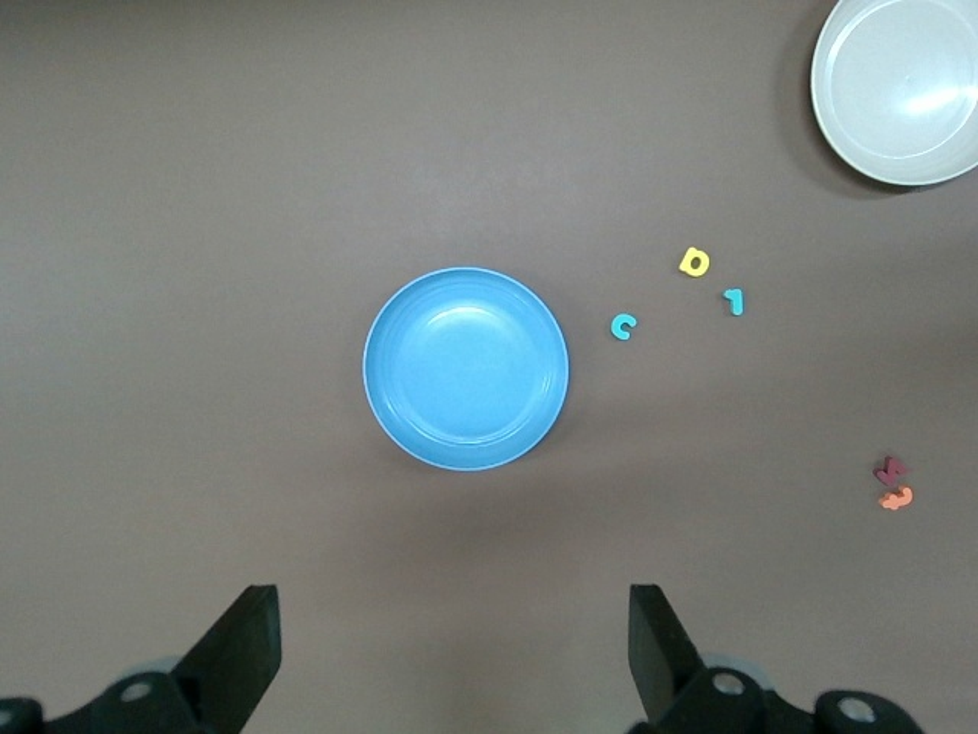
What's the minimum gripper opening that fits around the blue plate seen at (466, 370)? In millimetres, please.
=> Just about 196 millimetres.
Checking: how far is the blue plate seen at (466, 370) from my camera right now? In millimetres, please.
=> 588 millimetres from the camera.
